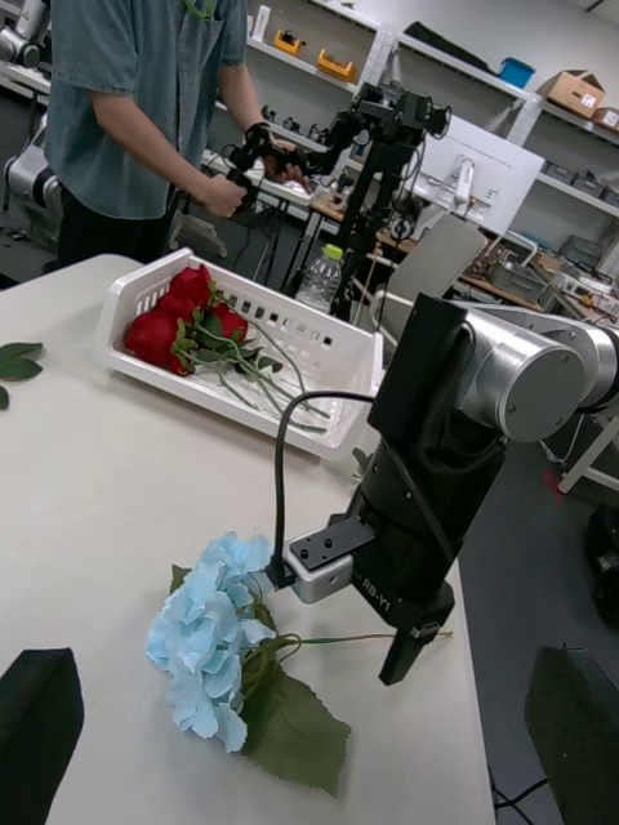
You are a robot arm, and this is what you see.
Can I get the width of the red flower at (196, 285)? Round it. Reply in plain English.
My estimate is 0.05 m.
Estimate the distance that separates the red rose at (173, 304) and the red flower at (196, 285). Round it. Reply in plain English.
I'd say 0.07 m.
